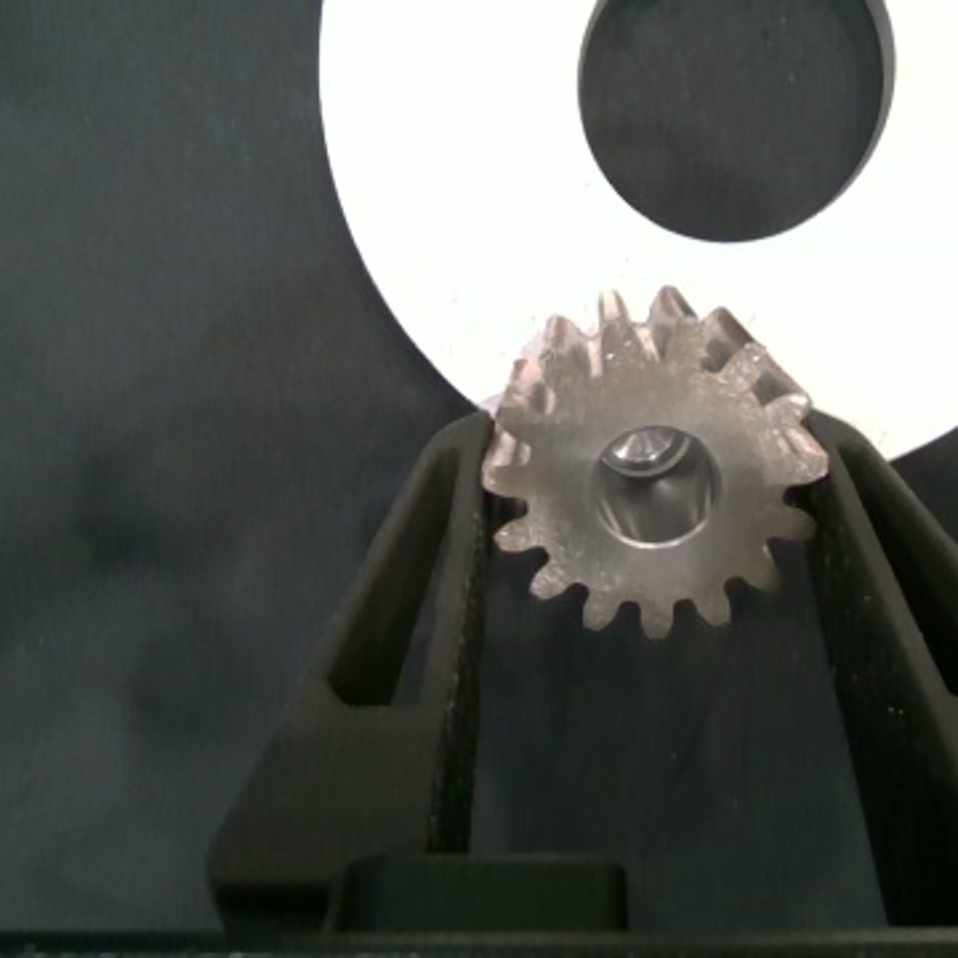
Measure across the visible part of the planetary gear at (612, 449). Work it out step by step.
Actual span ~ 3.8 cm
Edge pixels: (508, 383), (773, 551)
Span in pixels = sqrt((773 - 508)**2 + (551 - 383)**2) = 314 px
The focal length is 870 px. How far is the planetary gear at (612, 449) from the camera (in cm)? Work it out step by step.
Distance = focal length * actual span / span in pixels = 870 * 3.8 / 314 = 10.5 cm
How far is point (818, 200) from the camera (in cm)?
14.6
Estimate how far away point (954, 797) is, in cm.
7.0
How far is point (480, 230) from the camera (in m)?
0.146
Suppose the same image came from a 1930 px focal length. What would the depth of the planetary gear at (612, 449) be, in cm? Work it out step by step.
Distance = focal length * actual span / span in pixels = 1930 * 3.8 / 314 = 23.4 cm
